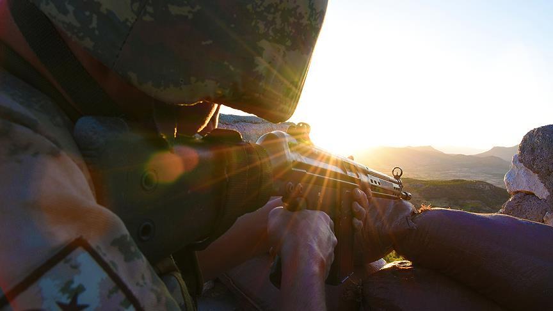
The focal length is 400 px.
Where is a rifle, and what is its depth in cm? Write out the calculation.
Position in the image: (219, 183)
Edge pixels: (91, 173), (409, 198)
Apparent size = sqrt((409 - 91)^2 + (198 - 173)^2) = 319 px
Real size: about 52.0 cm
Depth = focal length * real size / apparent size = 400 * 52.0 / 319 = 65.2 cm
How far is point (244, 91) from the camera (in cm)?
65.6
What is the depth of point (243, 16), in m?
0.619
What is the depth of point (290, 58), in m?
0.694
